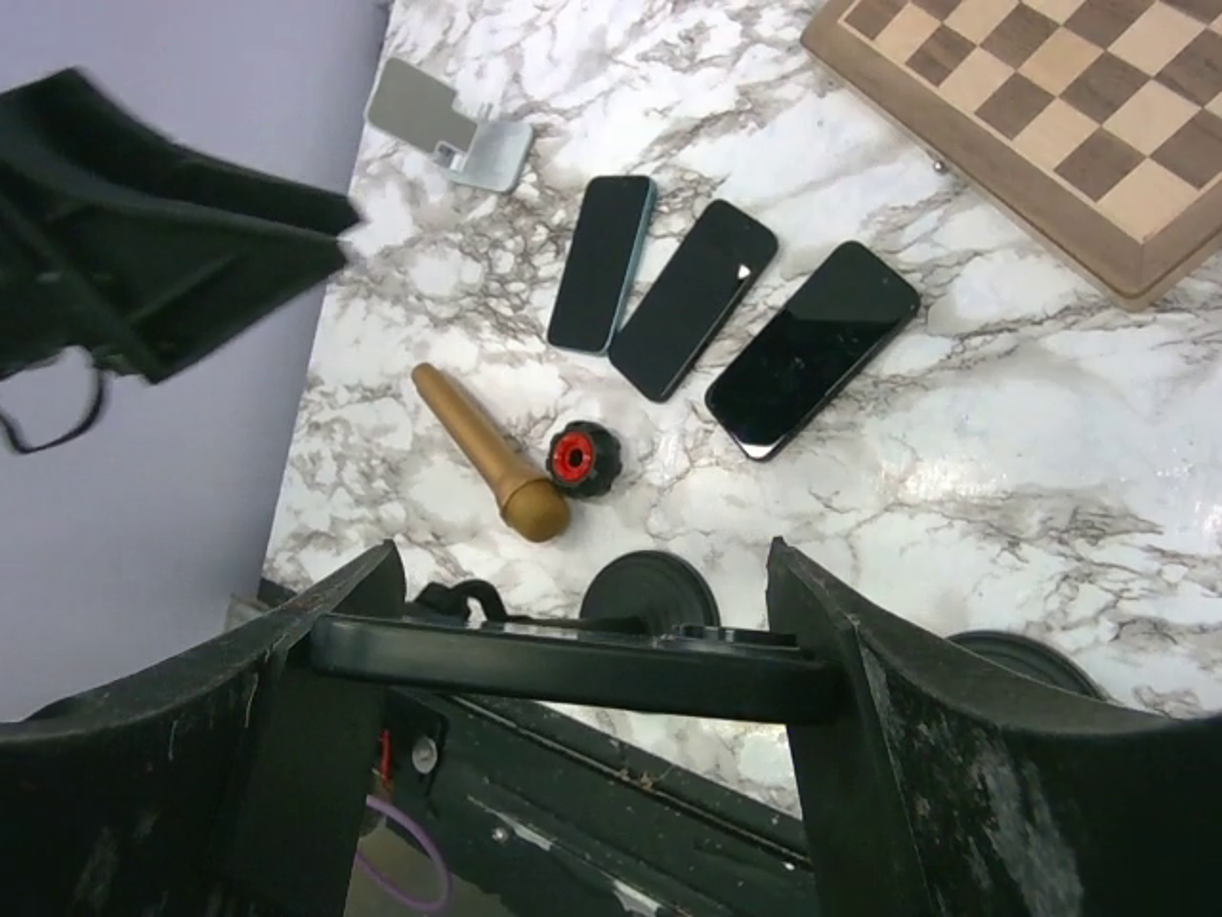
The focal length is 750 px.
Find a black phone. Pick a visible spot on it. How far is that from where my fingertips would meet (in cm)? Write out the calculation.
Where the fingertips would meet: pixel (585, 562), depth ~ 14.9 cm
Black phone: pixel (854, 304), depth ~ 47.3 cm
Ahead = object depth - fingertip depth = 47.3 - 14.9 = 32.4 cm
Right of the fingertips ~ 15.7 cm
Down from the fingertips ~ -11.9 cm
Distance = sqrt(ahead**2 + right**2 + down**2) = sqrt(32.4**2 + 15.7**2 + (-11.9)**2) = 37.9 cm
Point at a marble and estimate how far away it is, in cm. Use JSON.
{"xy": [1016, 476], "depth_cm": 41.1}
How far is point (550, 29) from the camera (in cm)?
70.4
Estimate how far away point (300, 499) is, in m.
0.826
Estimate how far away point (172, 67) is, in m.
0.755
